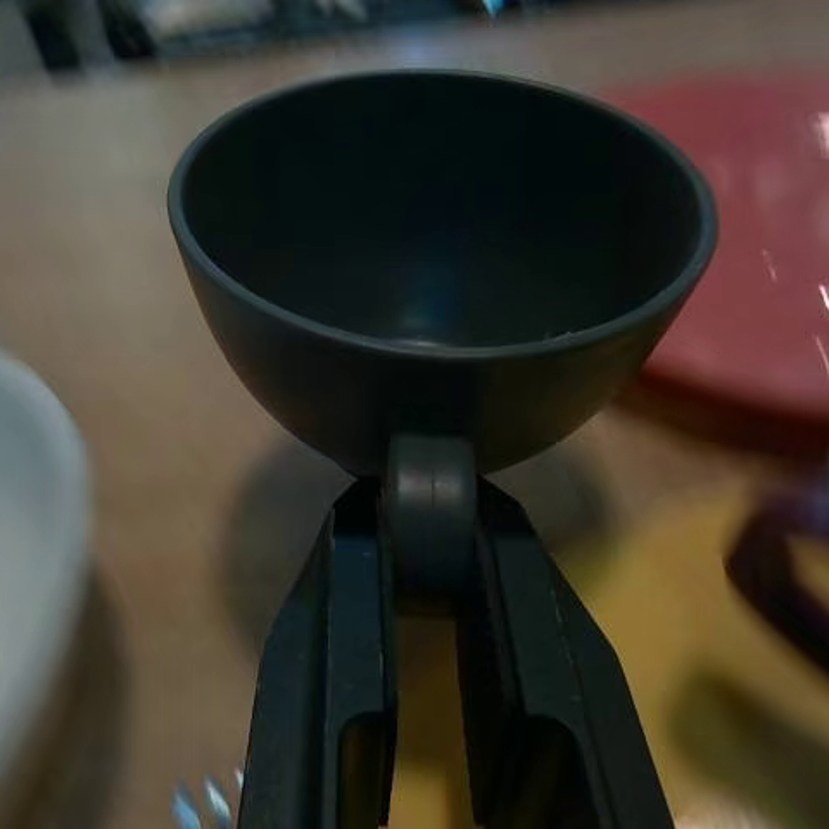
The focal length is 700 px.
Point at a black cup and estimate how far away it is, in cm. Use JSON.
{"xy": [379, 289], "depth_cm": 16.8}
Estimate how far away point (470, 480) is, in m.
0.087
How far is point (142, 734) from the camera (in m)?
0.135
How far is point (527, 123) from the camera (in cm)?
14.6
